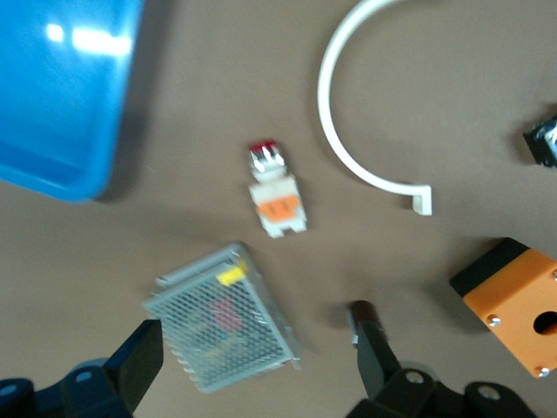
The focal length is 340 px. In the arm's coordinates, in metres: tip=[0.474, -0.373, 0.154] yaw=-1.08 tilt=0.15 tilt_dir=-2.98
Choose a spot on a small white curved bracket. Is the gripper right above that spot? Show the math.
Small white curved bracket: pixel (420, 192)
Going straight down, the gripper lands at: (278, 240)
Gap right in the image ≈ 0.119 m
Gap up in the image ≈ 0.050 m
Image right, in the arm's axes = (cos(yaw), sin(yaw)) = (cos(-1.08), sin(-1.08)) = (0.471, -0.882)
Image up, in the arm's axes = (-sin(yaw), cos(yaw)) = (0.882, 0.471)
Move = gap right × image right + gap up × image up = 0.119 × (0.471, -0.882) + 0.050 × (0.882, 0.471) = (0.100, -0.081) m
Goal = tip + move = (0.474, -0.373) + (0.100, -0.081) = (0.574, -0.454) m
Distance to move = √(0.100² + (-0.081)²) = 0.129 m
Lined up (within 0.02 m)? 0.129 ≥ 0.02, so no
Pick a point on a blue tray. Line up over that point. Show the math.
Blue tray: pixel (66, 50)
Going straight down, the gripper lands at: (278, 240)
Gap right in the image ≈ -0.175 m
Gap up in the image ≈ 0.173 m
Image right, in the arm's axes = (cos(yaw), sin(yaw)) = (cos(-1.08), sin(-1.08)) = (0.471, -0.882)
Image up, in the arm's axes = (-sin(yaw), cos(yaw)) = (0.882, 0.471)
Move = gap right × image right + gap up × image up = -0.175 × (0.471, -0.882) + 0.173 × (0.882, 0.471) = (0.070, 0.236) m
Goal = tip + move = (0.474, -0.373) + (0.070, 0.236) = (0.544, -0.137) m
Distance to move = √(0.070² + 0.236²) = 0.246 m
Lined up already (within 0.02 m)? 0.246 ≥ 0.02, so no
